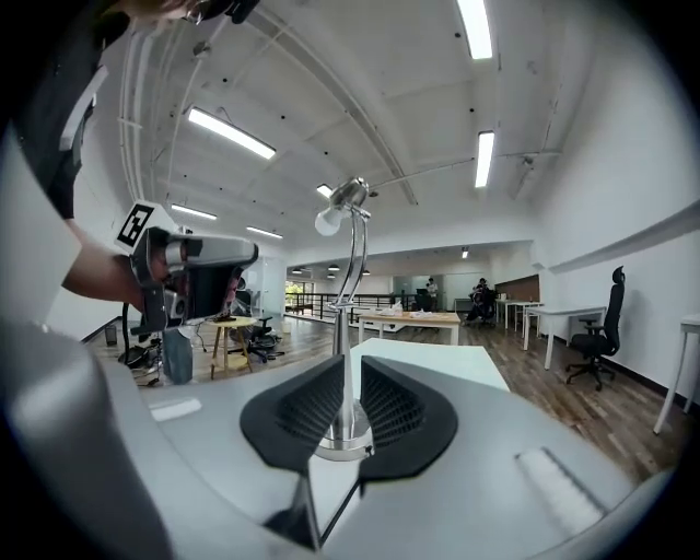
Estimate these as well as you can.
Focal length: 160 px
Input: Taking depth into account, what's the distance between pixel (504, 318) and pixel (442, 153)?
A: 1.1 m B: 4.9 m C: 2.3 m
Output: B: 4.9 m
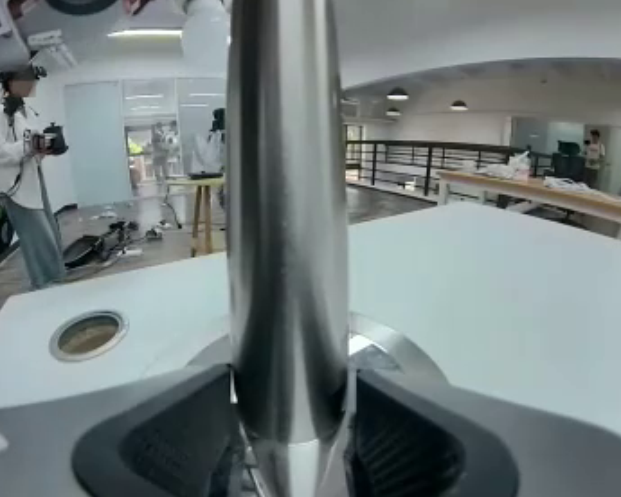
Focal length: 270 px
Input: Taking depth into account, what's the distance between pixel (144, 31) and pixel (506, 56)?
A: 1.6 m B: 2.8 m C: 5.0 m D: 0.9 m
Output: C: 5.0 m
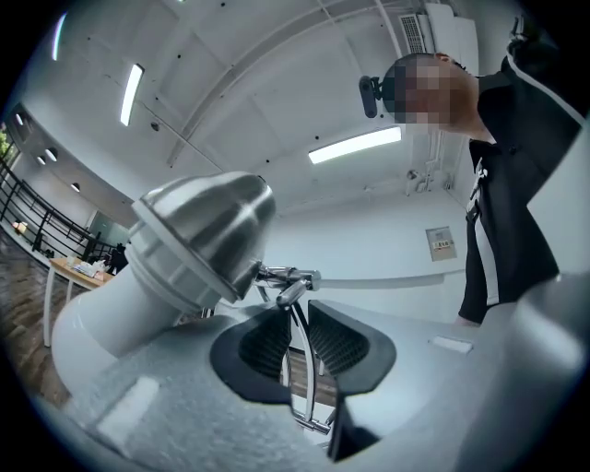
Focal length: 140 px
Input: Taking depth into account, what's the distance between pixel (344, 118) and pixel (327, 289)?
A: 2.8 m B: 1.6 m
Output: A: 2.8 m
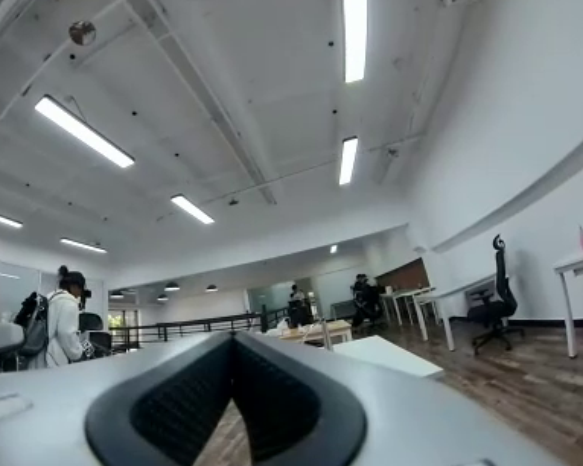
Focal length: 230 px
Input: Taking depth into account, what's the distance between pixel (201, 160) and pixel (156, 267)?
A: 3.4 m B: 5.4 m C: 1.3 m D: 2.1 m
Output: A: 3.4 m
